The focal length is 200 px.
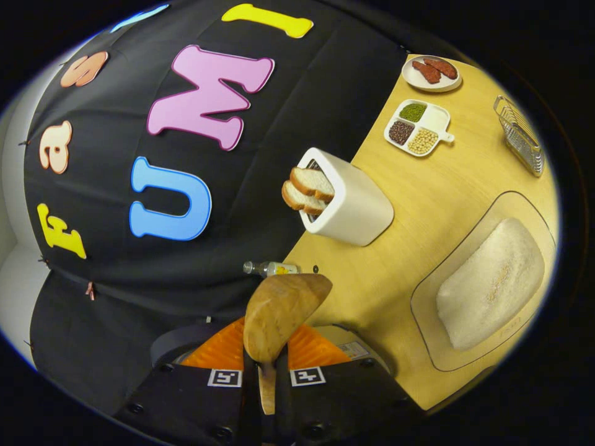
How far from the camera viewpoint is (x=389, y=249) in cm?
38.8

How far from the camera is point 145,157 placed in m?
0.418

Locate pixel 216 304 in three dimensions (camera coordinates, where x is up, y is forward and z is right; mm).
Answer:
(-466, 850, -389)

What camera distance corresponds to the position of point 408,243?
34.9cm

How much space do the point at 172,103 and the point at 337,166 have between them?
47.2cm

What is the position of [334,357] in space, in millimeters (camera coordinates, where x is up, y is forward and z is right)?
(-74, 75, 23)

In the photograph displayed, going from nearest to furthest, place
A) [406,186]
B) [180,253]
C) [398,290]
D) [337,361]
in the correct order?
[337,361] → [398,290] → [406,186] → [180,253]

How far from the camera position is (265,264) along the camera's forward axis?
0.578 metres

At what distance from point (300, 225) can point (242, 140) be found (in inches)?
15.39

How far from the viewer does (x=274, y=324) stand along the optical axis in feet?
0.270

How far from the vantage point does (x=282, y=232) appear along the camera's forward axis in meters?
0.716

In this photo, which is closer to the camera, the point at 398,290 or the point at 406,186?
the point at 398,290

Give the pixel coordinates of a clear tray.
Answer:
[491,282]

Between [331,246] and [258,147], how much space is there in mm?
378

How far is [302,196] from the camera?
37.9 cm

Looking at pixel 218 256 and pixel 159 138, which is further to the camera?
pixel 218 256

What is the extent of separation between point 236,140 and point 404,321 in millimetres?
634

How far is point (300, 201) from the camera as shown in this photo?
0.369m
